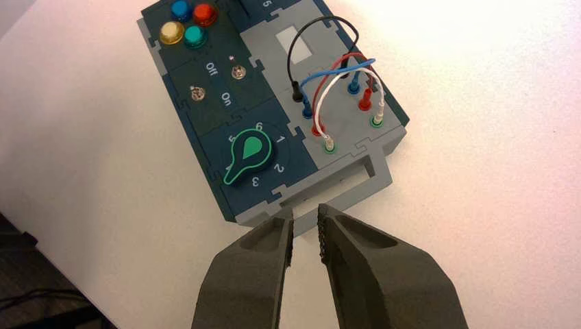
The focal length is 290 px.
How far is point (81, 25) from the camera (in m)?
0.52
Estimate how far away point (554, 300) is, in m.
0.32
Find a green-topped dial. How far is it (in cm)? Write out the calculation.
Pixel: (246, 158)
Edge pixels: (234, 138), (251, 168)
Size in pixels = sqrt((251 - 234)**2 + (168 - 138)**2) = 34 px
True size ~ 3.7 cm
Depth = focal length * true size / size in pixels = 290 * 3.7 / 34 = 31.6 cm
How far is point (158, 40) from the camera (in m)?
0.37
